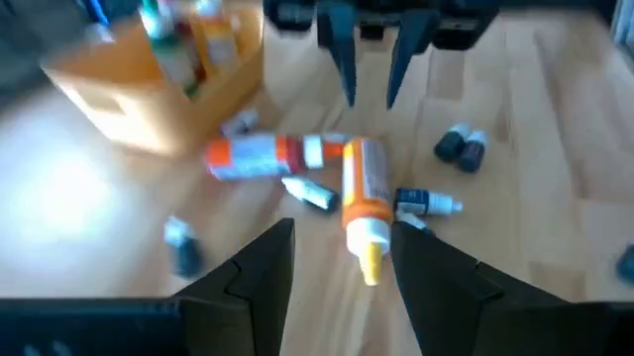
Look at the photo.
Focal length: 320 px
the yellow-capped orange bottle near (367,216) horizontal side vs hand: Right
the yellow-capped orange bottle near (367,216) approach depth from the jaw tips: 9.7 cm
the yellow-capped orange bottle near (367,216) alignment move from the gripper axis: Right: 2.1 cm, down: 4.0 cm
